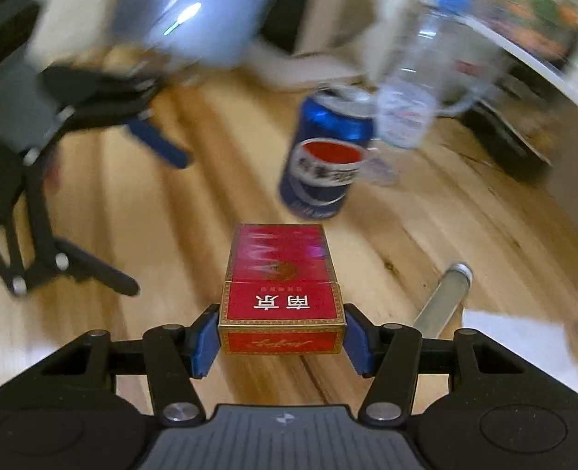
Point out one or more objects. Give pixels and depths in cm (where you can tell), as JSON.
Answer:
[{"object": "grey-green tube", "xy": [443, 297], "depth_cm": 26.4}, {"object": "blue Pepsi can", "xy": [327, 158], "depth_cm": 26.0}, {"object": "clear water bottle", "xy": [415, 88]}, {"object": "red cigarette box", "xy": [281, 283], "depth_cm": 14.2}, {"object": "wooden table", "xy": [169, 279], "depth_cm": 24.4}, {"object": "tablet", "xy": [197, 9], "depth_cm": 37.6}]

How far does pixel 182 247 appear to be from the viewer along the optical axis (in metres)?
0.264

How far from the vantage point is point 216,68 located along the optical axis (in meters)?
0.475

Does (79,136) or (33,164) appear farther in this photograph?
(79,136)

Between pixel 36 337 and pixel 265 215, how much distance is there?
0.216 meters

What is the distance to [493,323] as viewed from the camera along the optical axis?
0.286m

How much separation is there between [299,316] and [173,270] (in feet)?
0.501

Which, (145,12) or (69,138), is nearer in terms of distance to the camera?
(69,138)

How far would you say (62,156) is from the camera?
29.5 cm

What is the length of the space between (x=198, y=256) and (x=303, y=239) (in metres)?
0.124

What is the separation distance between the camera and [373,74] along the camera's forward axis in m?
0.530

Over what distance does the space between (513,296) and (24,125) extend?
1.495 ft

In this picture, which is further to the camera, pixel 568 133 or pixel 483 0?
pixel 483 0

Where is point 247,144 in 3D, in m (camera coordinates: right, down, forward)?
(-0.046, -0.099, 0.367)

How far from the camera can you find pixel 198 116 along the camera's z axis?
1.256 ft

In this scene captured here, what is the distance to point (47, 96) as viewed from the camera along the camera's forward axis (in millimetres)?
160

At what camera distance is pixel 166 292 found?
236 mm

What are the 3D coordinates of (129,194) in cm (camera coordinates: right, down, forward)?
(-14.4, -3.7, 28.5)
